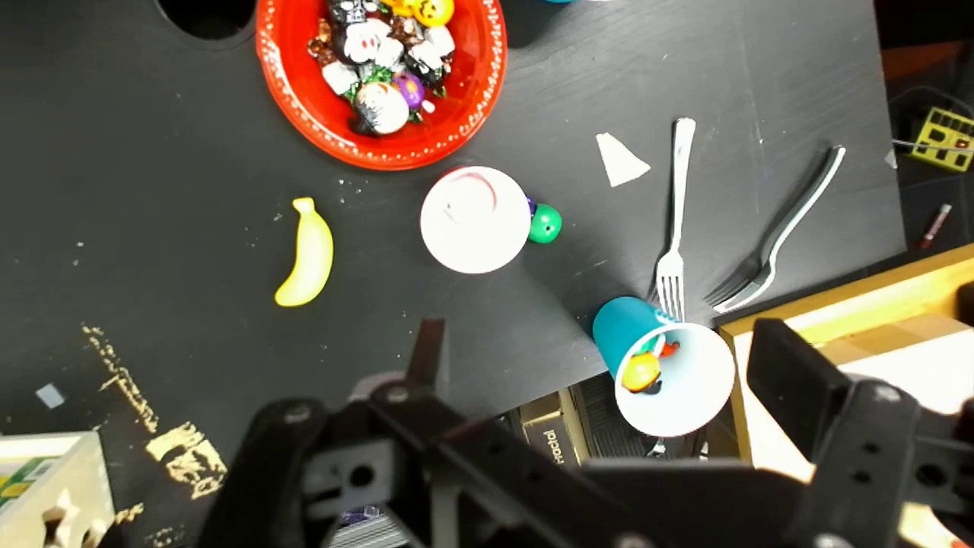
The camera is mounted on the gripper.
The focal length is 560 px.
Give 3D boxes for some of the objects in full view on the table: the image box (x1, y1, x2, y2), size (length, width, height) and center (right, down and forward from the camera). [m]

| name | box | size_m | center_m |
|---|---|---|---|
| yellow toy banana | [275, 197, 333, 307] | [0.093, 0.039, 0.028] | [-0.151, -0.016, 0.476] |

